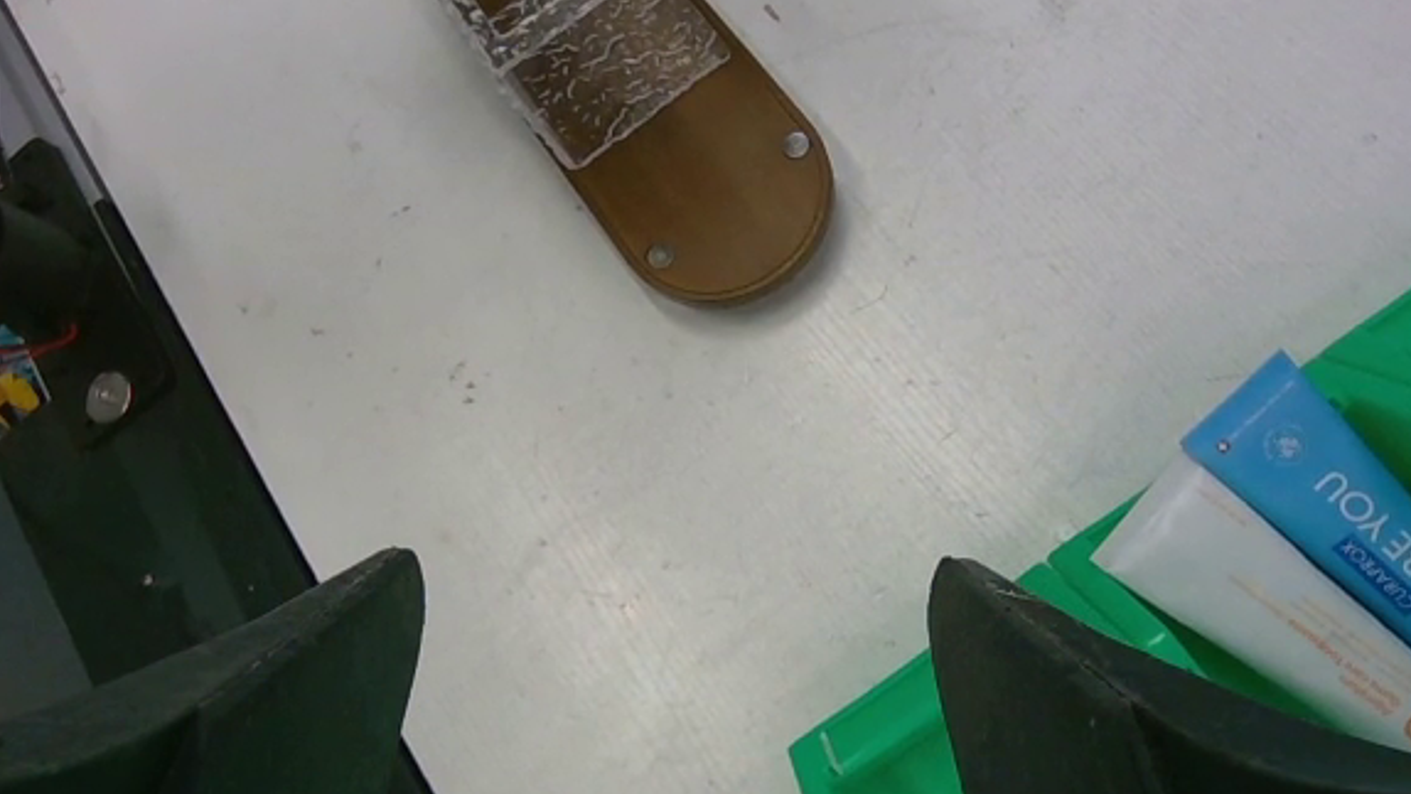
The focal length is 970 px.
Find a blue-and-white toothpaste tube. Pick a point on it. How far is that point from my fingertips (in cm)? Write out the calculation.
Where the fingertips would meet: pixel (671, 581), depth ~ 14.9 cm
Blue-and-white toothpaste tube: pixel (1277, 443), depth ~ 32.0 cm
Ahead = object depth - fingertip depth = 32.0 - 14.9 = 17.1 cm
Right of the fingertips ~ 19.8 cm
Down from the fingertips ~ -2.4 cm
Straight-line distance = sqrt(ahead**2 + right**2 + down**2) = sqrt(17.1**2 + 19.8**2 + (-2.4)**2) = 26.3 cm
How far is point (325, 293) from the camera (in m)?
0.51
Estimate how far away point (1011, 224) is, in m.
0.41
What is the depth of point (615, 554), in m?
0.44
